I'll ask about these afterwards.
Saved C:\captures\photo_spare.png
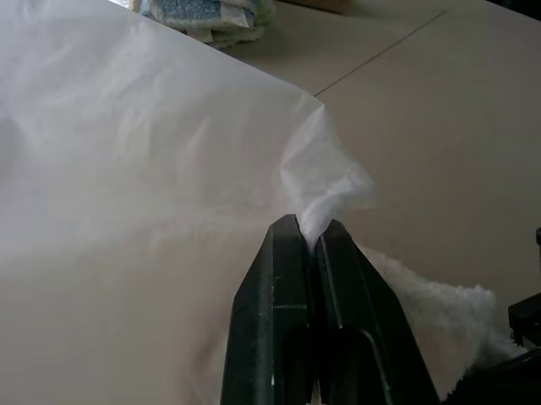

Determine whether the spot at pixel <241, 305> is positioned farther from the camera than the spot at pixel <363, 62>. Nope.
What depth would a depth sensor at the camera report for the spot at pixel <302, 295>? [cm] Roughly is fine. 6
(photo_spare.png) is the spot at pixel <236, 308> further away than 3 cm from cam Yep.
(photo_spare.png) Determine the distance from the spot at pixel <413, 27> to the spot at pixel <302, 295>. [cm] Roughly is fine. 45
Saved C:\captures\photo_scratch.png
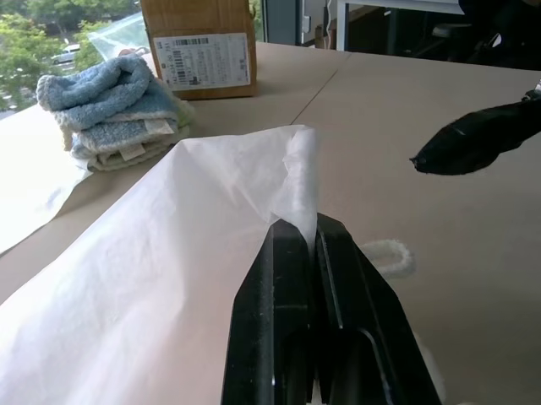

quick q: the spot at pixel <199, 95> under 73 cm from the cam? Yep.
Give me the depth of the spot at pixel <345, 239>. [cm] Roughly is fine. 7
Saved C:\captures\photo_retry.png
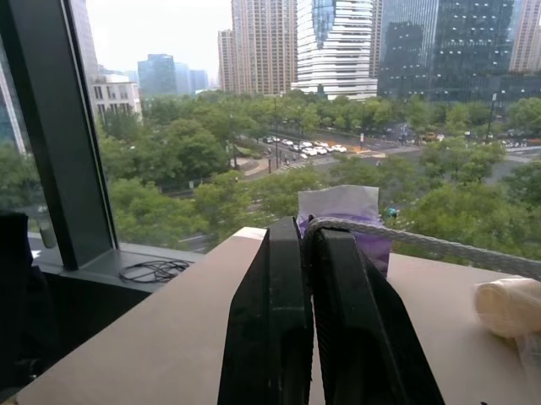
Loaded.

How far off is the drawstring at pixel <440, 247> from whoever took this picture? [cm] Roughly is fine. 9
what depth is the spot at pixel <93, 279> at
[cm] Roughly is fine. 85
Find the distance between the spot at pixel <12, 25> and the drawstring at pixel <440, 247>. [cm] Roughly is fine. 107
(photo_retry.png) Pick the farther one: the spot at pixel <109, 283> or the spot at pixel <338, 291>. spot at pixel <109, 283>
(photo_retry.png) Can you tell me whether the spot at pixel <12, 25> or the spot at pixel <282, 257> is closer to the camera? spot at pixel <282, 257>
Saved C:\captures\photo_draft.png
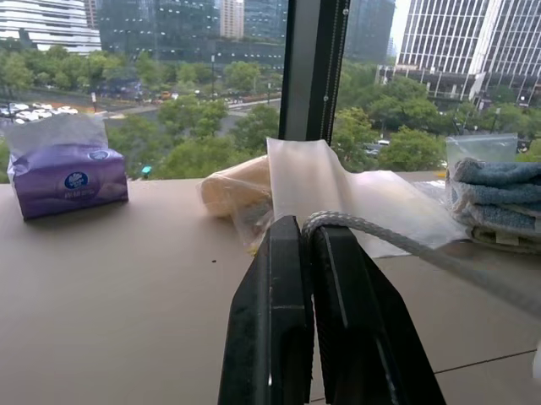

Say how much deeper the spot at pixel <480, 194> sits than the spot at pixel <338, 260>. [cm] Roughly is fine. 26
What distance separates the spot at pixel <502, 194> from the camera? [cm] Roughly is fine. 33
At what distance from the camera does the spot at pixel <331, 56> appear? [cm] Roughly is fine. 65
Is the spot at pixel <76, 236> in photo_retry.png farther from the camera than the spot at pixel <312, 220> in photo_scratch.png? Yep.
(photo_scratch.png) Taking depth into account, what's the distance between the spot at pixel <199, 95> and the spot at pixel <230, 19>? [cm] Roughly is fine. 10
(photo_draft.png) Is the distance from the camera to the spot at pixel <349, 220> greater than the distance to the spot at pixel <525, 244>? Nope.
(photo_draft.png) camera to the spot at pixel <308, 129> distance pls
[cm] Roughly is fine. 69
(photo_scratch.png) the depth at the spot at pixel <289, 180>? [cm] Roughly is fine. 9
